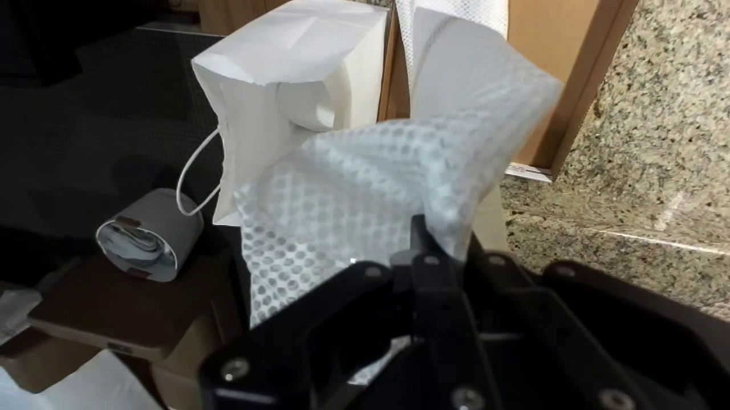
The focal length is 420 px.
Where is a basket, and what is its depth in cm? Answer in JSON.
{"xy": [154, 227], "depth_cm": 189.5}
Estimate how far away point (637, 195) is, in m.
0.76
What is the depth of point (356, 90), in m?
0.55
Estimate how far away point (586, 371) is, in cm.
7.6
